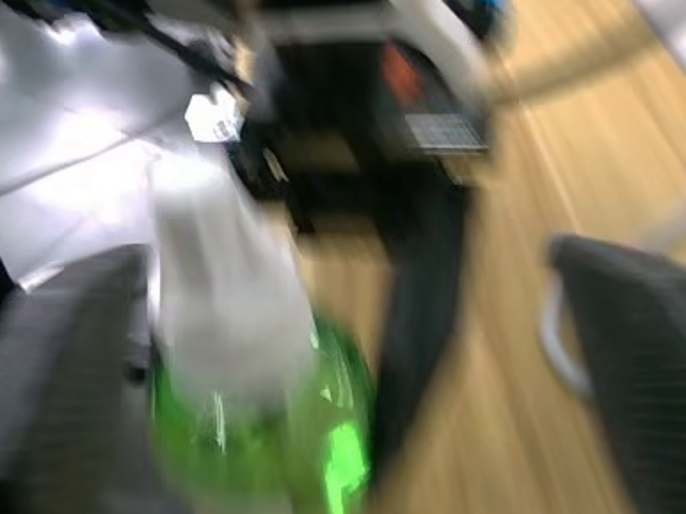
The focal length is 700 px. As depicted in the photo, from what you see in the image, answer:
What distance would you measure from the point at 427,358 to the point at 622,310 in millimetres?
76

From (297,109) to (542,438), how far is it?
196 mm

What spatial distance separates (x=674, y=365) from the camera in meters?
0.077

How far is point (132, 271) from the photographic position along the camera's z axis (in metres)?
0.099

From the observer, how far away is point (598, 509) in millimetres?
282

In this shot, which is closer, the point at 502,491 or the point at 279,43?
the point at 279,43

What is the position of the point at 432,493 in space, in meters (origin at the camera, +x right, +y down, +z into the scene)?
(0.035, 0.095, 0.294)

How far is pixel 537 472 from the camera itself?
0.293 metres

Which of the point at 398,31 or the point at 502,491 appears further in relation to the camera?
the point at 502,491

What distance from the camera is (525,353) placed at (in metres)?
0.327

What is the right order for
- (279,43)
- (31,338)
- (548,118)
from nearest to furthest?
(31,338)
(279,43)
(548,118)

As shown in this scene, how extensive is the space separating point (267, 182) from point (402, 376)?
66mm

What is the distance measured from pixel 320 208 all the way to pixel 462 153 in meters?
0.043

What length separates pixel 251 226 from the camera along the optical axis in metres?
0.128

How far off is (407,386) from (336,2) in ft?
0.279

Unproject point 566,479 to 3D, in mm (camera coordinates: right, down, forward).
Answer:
(87, 87, 290)

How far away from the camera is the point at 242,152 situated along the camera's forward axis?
0.181 meters

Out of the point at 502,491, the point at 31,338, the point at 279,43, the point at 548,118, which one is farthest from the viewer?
the point at 548,118

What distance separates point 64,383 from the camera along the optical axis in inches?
2.85

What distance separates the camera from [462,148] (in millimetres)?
173

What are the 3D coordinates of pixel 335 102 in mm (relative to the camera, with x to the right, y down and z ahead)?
(-2, -37, 166)

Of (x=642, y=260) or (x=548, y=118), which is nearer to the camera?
(x=642, y=260)
